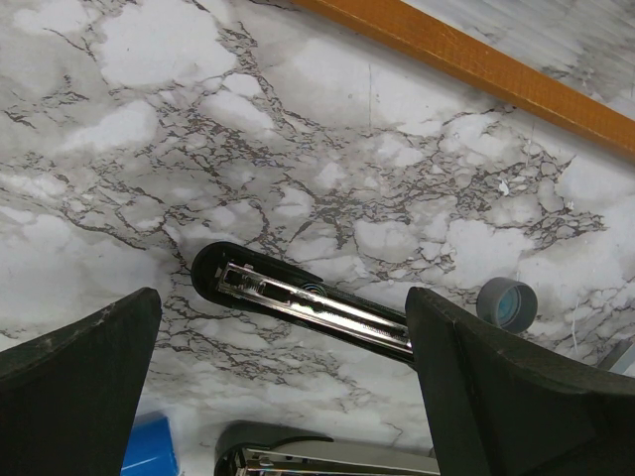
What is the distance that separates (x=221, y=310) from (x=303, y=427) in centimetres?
8.3

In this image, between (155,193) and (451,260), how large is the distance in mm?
168

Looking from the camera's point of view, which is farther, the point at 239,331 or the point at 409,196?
the point at 409,196

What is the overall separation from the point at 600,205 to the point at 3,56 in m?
0.34

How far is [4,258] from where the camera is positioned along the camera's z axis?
179 millimetres

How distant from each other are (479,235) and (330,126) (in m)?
0.11

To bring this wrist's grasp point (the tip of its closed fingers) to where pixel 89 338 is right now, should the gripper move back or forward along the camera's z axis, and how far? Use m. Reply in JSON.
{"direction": "back", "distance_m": 0.052}

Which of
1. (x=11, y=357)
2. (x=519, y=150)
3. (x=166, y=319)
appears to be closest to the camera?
(x=11, y=357)

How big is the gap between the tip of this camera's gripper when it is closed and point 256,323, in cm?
7.7

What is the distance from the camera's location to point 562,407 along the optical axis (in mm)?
65

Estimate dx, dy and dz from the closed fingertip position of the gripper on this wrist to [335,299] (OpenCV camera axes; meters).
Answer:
(0.020, 0.009, 0.057)

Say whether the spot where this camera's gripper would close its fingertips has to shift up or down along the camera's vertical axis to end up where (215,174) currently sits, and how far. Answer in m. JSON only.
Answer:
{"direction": "up", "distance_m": 0.051}

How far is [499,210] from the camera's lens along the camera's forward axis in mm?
262

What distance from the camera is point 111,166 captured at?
18.9cm

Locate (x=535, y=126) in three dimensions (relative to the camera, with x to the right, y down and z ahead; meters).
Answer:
(0.132, -0.068, 0.263)

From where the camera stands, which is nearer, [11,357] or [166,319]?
[11,357]

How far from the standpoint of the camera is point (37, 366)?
7.8 centimetres

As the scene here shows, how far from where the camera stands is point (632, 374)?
320 millimetres

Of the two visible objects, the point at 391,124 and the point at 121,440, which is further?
the point at 391,124

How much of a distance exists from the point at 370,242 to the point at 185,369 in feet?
0.38

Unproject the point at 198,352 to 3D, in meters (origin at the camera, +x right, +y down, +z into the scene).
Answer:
(-0.059, 0.057, 0.211)

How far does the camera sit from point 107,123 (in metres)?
0.19

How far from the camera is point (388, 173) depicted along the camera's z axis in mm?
234

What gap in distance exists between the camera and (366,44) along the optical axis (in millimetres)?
221

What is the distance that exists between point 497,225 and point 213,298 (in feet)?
0.58

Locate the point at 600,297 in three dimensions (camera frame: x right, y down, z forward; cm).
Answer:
(19.6, 4.2, 30.0)

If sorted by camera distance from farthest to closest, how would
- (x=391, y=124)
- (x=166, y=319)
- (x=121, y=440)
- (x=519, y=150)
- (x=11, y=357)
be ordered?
(x=519, y=150) > (x=391, y=124) > (x=166, y=319) > (x=121, y=440) > (x=11, y=357)
